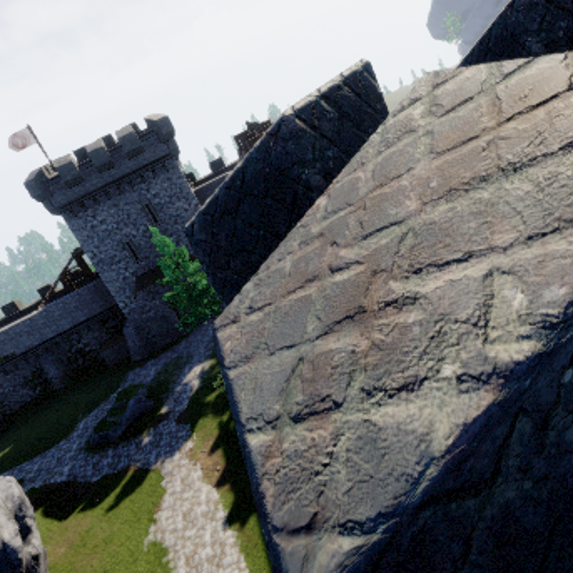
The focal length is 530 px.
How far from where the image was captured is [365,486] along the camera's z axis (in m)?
0.97

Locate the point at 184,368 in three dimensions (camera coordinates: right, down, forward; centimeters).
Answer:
(-763, 601, 4111)

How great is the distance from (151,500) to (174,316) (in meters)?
19.6

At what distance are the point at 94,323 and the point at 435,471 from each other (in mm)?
51448

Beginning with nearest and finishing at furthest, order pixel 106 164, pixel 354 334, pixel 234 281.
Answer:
pixel 354 334 < pixel 234 281 < pixel 106 164

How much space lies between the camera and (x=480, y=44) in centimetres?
422

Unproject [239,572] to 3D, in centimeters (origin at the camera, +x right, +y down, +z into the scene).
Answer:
(-188, 1160, 2290)

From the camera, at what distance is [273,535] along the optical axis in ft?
3.64

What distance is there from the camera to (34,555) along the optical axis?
24119mm

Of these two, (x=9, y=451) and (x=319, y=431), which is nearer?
(x=319, y=431)

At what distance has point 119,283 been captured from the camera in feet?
147

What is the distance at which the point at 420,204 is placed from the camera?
1.42 metres

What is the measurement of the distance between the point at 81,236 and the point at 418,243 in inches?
1778

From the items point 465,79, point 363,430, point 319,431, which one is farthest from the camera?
point 465,79

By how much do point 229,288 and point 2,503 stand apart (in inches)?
986

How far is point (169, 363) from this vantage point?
1697 inches

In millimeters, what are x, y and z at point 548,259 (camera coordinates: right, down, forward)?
(472, -51, 944)

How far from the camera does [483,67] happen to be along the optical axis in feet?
5.35

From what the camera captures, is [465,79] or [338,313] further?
[465,79]

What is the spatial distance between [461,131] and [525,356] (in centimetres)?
84

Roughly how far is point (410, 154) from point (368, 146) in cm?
36

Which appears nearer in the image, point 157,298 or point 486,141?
point 486,141

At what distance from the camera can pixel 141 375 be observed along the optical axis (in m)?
43.4
